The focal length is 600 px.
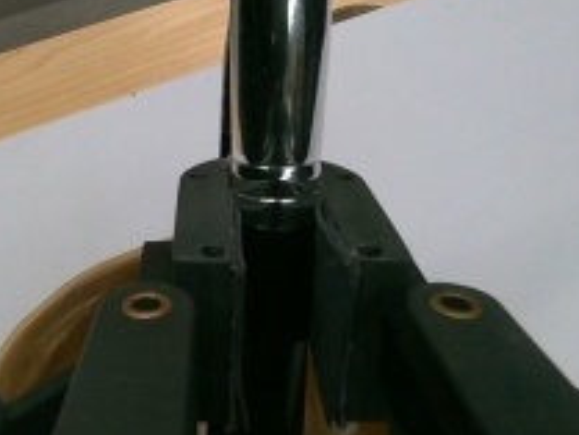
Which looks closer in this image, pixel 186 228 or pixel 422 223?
pixel 186 228

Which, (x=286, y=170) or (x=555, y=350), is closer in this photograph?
(x=286, y=170)

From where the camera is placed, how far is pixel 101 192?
0.750 ft

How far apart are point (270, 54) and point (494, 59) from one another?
0.234 meters

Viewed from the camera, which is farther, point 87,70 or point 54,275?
point 87,70

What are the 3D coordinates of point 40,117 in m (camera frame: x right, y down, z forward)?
(-0.124, -0.050, 0.285)

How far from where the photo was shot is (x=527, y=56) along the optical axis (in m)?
0.298

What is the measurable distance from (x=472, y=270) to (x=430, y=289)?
5.73 inches

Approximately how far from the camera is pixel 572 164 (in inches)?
9.94

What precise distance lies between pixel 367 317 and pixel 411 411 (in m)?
0.013

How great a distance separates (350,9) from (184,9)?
0.323ft

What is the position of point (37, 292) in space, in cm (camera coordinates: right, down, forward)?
(-8.7, 2.6, 20.0)

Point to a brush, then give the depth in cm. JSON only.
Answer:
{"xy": [281, 40], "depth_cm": 8.9}

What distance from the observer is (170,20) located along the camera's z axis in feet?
1.124

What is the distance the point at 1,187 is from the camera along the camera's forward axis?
22.8 centimetres

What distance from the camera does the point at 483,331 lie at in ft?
0.233

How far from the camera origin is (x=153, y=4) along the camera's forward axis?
1411 mm

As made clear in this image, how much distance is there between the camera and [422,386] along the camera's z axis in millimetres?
70
